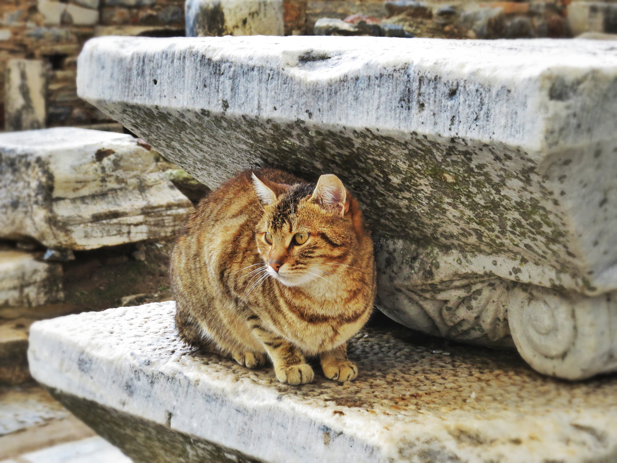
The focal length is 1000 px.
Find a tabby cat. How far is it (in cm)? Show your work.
Position in the image: (276, 275)
Endpoints: (219, 187), (345, 380)
Span in pixels = √((345 - 219)² + (380 - 187)²) = 230 px
True span ≈ 29.0 cm
Depth = focal length × true span / span in pixels = 1000 × 29.0 / 230 = 126.1 cm
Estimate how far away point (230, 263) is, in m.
1.286
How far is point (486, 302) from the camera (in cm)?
127.8
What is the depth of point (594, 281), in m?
1.088
